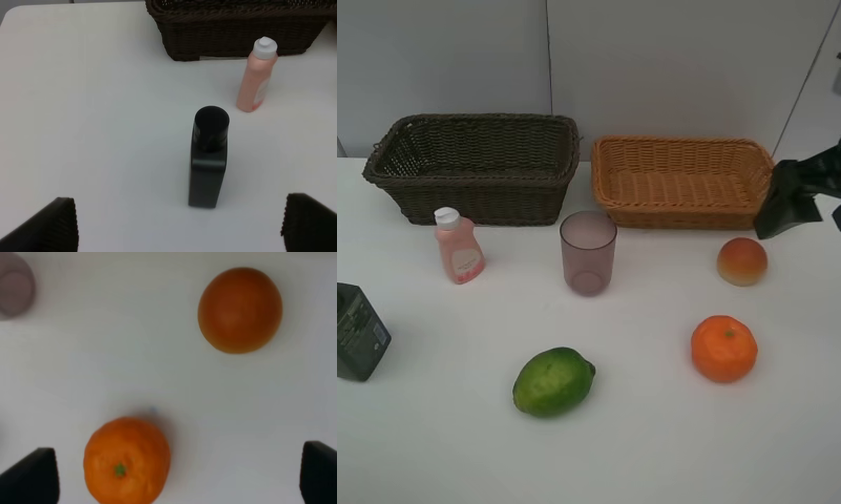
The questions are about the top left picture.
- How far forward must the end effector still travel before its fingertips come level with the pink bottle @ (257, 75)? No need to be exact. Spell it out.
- twelve inches
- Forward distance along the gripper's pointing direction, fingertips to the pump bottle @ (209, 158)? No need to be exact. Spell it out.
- six inches
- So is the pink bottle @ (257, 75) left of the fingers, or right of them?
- right
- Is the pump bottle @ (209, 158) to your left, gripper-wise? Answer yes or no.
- no
